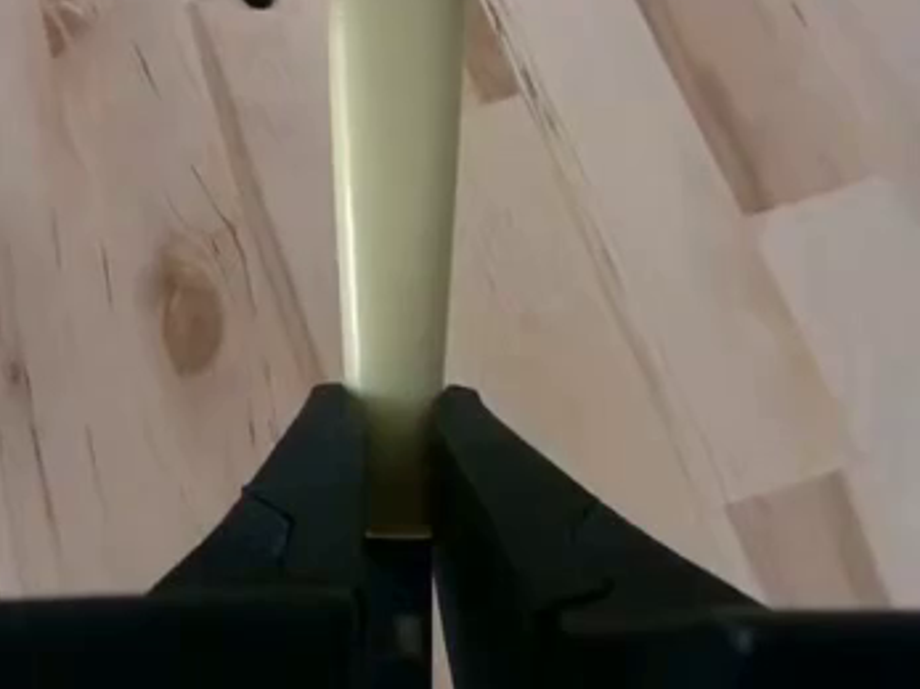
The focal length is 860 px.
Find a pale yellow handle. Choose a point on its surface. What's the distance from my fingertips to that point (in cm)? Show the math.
Where the fingertips would meet: at (413, 439), depth ≈ 11.0 cm
Pale yellow handle: at (391, 176), depth ≈ 10.2 cm
Ahead = object depth − fingertip depth = 10.2 − 11.0 = -0.8 cm
Right of the fingertips ≈ -0.3 cm
Down from the fingertips ≈ -3.2 cm
Distance = √(ahead² + right² + down²) = √((-0.8)² + (-0.3)² + (-3.2)²) = 3.3 cm
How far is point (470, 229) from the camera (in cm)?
24.0
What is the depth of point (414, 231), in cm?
10.2
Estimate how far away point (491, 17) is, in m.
0.26
